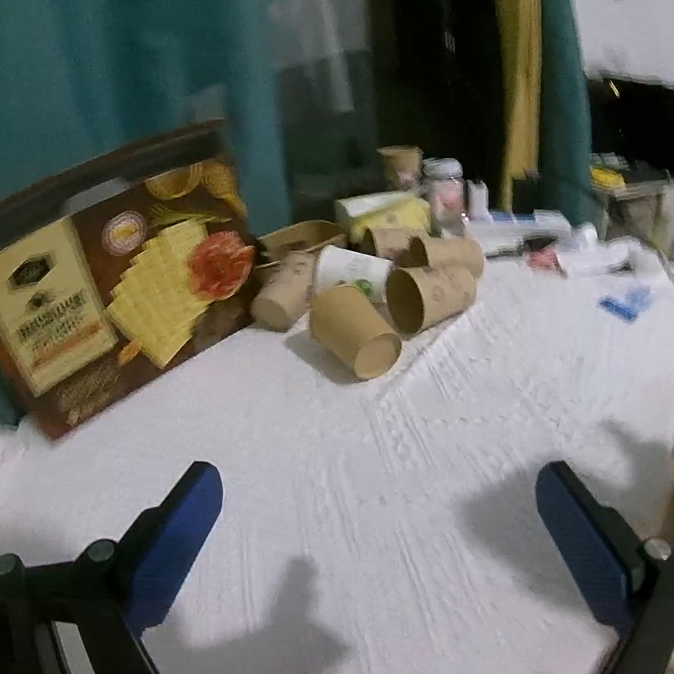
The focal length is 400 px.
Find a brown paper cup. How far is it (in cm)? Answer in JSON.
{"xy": [347, 324], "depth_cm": 36.6}
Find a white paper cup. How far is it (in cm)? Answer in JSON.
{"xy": [340, 266], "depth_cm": 46.0}
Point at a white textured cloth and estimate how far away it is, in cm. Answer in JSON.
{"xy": [380, 589], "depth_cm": 21.6}
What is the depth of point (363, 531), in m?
0.252
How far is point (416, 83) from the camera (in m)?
1.015
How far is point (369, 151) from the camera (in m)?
1.226
